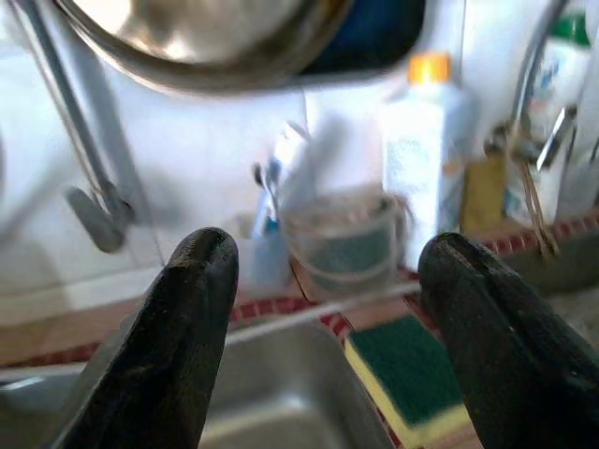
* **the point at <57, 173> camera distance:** 36.0 cm
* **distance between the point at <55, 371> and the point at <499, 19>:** 59.1 cm
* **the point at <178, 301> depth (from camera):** 6.9 cm
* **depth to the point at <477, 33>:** 42.5 cm
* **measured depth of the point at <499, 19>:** 42.4 cm
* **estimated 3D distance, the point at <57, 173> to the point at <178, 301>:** 36.5 cm
